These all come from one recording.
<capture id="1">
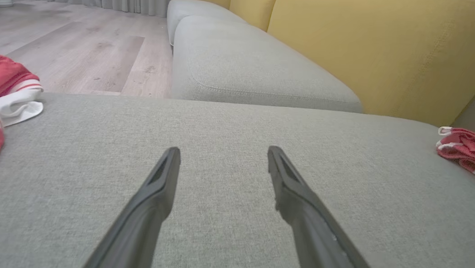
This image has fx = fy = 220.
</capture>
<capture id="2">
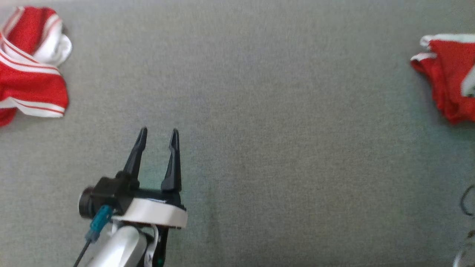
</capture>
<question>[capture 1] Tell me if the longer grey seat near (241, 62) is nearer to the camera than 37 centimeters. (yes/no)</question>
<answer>no</answer>
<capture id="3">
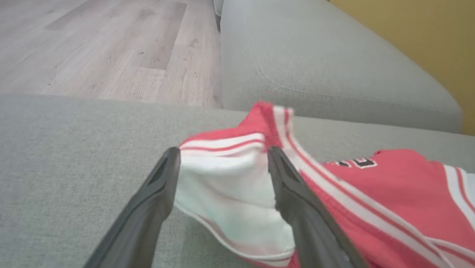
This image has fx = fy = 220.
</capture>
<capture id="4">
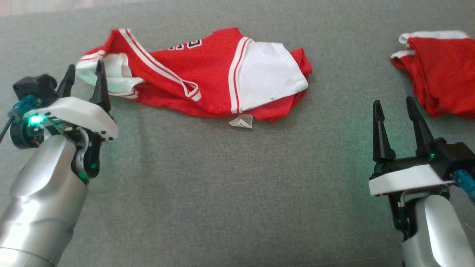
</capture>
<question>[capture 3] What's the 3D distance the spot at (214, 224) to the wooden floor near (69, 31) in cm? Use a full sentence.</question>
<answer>Taking depth into account, the spot at (214, 224) and the wooden floor near (69, 31) are 151.5 centimeters apart.</answer>
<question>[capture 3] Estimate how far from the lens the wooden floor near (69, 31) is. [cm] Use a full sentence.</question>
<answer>The distance between the lens and the wooden floor near (69, 31) is 115.6 centimeters.</answer>
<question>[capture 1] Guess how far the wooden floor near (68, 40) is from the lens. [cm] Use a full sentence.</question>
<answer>Along the camera's viewing axis, the wooden floor near (68, 40) is 157.5 centimeters out.</answer>
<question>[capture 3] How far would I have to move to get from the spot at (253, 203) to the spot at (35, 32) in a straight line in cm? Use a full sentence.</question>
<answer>From the spot at (253, 203) to the spot at (35, 32) it is 156.2 centimeters.</answer>
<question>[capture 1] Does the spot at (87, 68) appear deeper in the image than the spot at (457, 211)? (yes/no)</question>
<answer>yes</answer>
